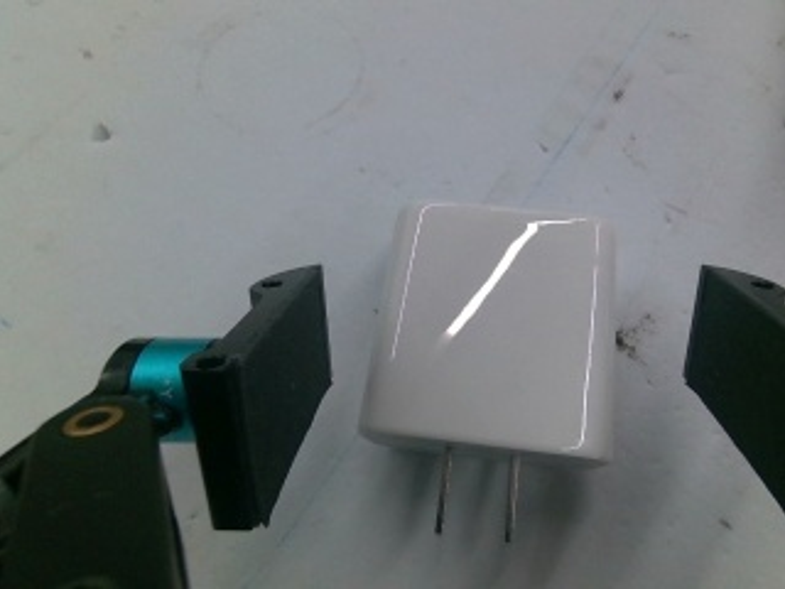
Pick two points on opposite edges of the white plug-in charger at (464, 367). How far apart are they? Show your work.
Real size ≈ 4.4 cm
Endpoints: (373, 357), (610, 383)
Size in the image = sqrt((610 - 373)^2 + (383 - 357)^2) = 238 px
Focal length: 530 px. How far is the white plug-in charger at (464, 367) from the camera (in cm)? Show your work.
Distance = focal length * real size / size in the image = 530 * 4.4 / 238 = 9.8 cm
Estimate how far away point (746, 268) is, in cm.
13.5
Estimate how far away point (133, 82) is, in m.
0.16
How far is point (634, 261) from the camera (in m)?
0.14
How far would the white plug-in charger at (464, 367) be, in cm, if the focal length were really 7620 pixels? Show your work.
Distance = focal length * real size / size in the image = 7620 * 4.4 / 238 = 140.9 cm
